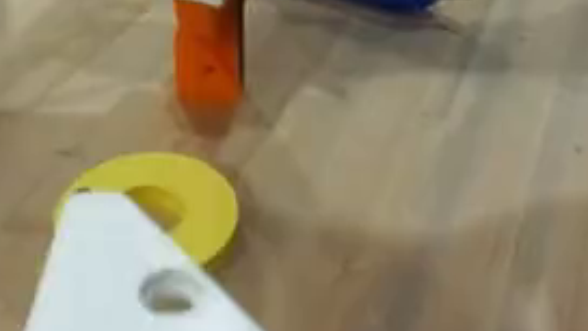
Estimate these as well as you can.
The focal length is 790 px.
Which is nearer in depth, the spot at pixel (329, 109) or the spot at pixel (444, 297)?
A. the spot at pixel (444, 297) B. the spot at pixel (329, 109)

A

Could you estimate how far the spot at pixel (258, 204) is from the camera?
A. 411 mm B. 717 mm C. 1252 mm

A

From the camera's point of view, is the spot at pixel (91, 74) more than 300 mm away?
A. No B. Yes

B

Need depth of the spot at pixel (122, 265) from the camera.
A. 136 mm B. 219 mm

A

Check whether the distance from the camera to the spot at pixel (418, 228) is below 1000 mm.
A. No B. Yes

B

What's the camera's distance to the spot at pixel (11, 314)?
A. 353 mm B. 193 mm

A

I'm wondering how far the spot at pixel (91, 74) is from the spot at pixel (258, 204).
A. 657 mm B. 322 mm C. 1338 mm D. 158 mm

D

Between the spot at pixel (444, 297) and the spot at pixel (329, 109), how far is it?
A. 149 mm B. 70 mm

A

